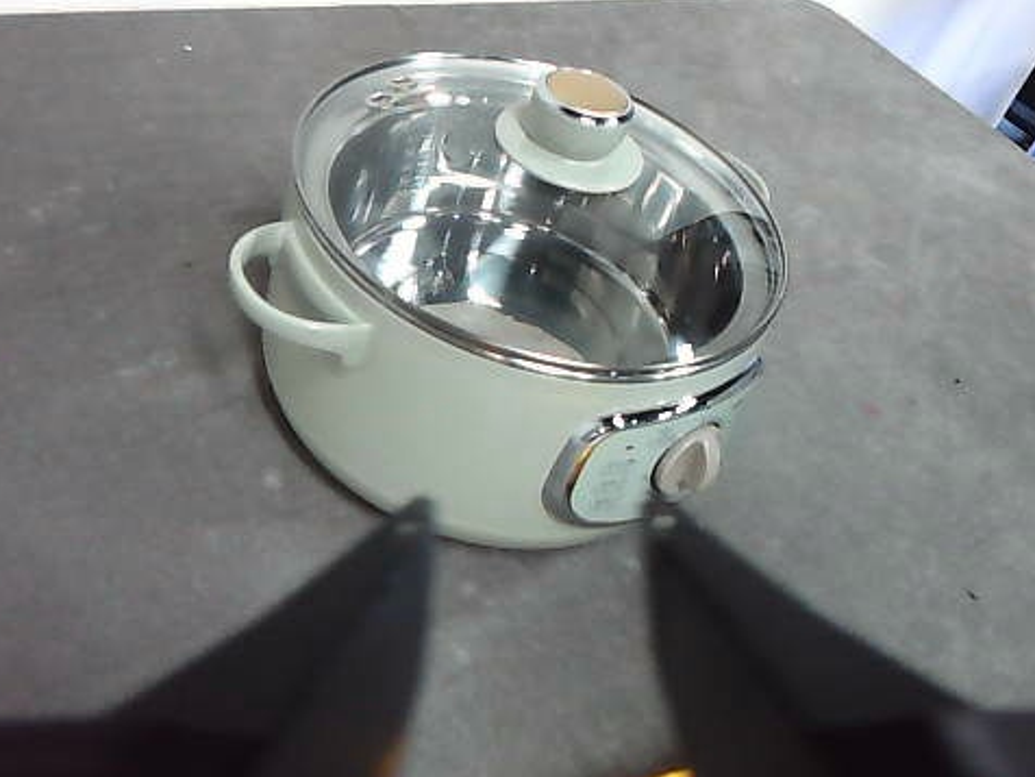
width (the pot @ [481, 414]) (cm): 21
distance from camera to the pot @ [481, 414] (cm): 40
